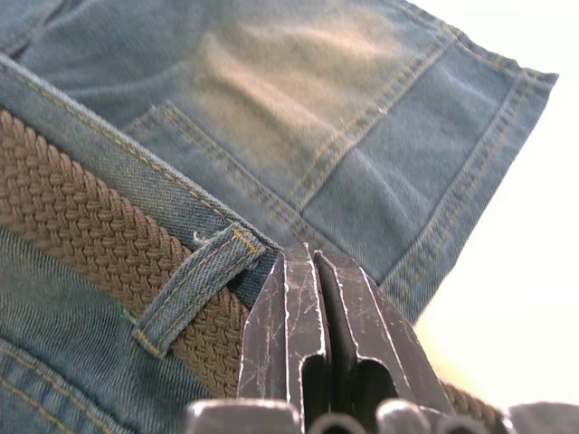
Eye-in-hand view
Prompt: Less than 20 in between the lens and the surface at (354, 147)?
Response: yes

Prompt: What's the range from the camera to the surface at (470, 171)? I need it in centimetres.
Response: 20.4 cm

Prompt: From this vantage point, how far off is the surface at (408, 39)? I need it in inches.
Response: 10.2 in

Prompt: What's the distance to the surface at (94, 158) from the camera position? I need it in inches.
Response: 5.0 in

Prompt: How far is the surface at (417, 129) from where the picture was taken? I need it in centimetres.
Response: 21.4 cm

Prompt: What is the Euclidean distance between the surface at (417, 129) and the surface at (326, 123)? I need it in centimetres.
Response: 5.8 cm

